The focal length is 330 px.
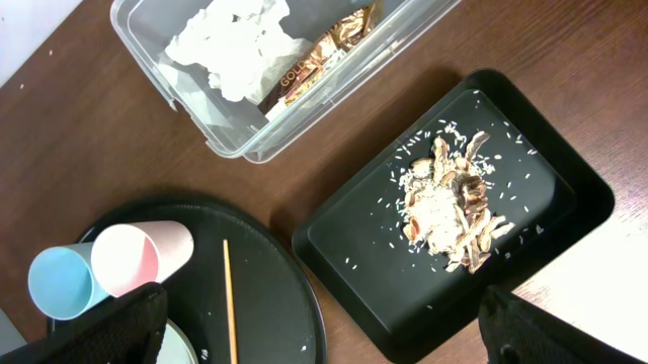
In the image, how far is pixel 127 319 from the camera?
76 millimetres

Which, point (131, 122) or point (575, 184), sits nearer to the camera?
point (575, 184)

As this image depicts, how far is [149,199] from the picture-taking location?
1.316ft

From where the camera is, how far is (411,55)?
0.36 m

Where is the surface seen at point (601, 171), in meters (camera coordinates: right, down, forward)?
(0.290, -0.010, 0.336)

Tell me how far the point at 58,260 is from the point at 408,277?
379 mm

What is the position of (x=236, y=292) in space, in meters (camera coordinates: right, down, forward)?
(-0.103, 0.136, 0.397)

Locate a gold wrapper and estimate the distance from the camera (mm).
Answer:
(324, 56), 337 mm

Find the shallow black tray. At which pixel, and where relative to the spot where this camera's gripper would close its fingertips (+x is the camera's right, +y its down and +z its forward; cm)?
(568, 192), offset (25.8, -2.3, 24.4)

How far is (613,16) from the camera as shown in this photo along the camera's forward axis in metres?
0.33

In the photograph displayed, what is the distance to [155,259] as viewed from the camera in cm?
35.1

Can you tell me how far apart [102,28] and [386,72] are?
0.36 metres

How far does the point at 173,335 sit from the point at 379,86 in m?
0.39

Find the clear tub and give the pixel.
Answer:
[151,60]

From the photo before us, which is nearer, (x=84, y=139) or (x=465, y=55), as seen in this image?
(x=465, y=55)

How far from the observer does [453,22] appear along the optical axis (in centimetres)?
35.3

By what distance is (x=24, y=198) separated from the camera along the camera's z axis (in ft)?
1.45

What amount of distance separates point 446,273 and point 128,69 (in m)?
0.46

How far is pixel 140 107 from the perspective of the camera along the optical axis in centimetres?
41.3

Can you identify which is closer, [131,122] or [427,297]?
[427,297]
